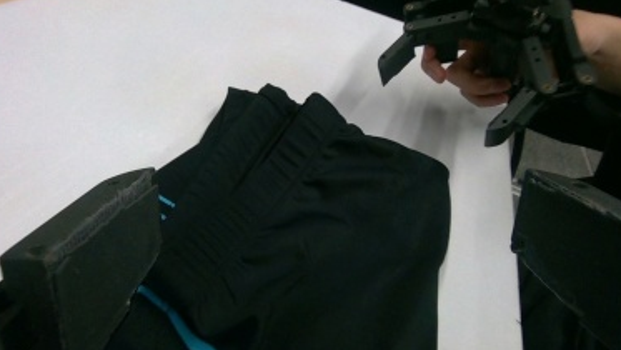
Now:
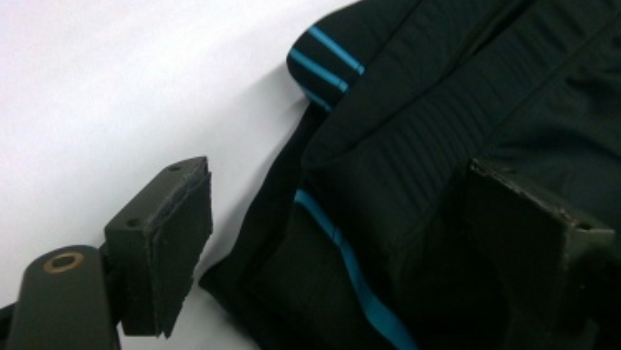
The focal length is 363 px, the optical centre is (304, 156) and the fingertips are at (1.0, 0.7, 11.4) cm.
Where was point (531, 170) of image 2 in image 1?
[288, 239]
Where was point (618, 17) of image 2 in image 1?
[321, 144]
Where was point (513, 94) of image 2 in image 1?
[271, 197]
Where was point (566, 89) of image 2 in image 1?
[303, 187]
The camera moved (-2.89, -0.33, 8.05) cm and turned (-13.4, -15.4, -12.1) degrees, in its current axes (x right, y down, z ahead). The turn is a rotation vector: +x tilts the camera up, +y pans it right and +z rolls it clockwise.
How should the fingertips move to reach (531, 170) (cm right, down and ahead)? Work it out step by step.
Same point in image 1: (288, 239)
Lens distortion: small
Corrected for the turn = (288, 239) rotated by (13.4, 15.4, 12.1) degrees = (378, 159)
Disparity in x = 378 - 531 = -153 px
Pixels from centre = 378 - 304 = 74 px
Depth = (focal length · move right - pixels from centre · move ahead) / disparity = (363 · (-2.89) - 74 · 8.05) / (-153) = (-1049.07 - 595.7) / (-153) = -1644.77 / (-153) = 10.8 cm
Right of the camera = (x - centre x) · depth / focal length = (531 - 304) · 10.8 / 363 = 6.8 cm
Down from the camera = (y - centre y) · depth / focal length = (170 - 156) · 10.8 / 363 = 0.4 cm
Offset = (right, down, depth) - fingertips = (6.8, 0.4, 10.8) - (1.0, 0.7, 11.4) = (5.8, -0.3, -0.6) cm
If I closed now, would that point be between the fingertips? no
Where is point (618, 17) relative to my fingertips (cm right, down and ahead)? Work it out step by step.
Same point in image 1: (321, 144)
Lens distortion: small
Corrected for the turn = (321, 144) rotated by (13.4, 15.4, 12.1) degrees = (437, 69)
Disparity in x = 437 - 618 = -181 px
Pixels from centre = 437 - 304 = 133 px
Depth = (focal length · move right - pixels from centre · move ahead) / disparity = (363 · (-2.89) - 133 · 8.05) / (-181) = (-1049.07 - 1070.65) / (-181) = -2119.72 / (-181) = 11.7 cm
Right of the camera = (x - centre x) · depth / focal length = (618 - 304) · 11.7 / 363 = 10.1 cm
Down from the camera = (y - centre y) · depth / focal length = (17 - 156) · 11.7 / 363 = -4.5 cm
Offset = (right, down, depth) - fingertips = (10.1, -4.5, 11.7) - (1.0, 0.7, 11.4) = (9.1, -5.2, 0.3) cm
If I closed now, would that point be between the fingertips? no
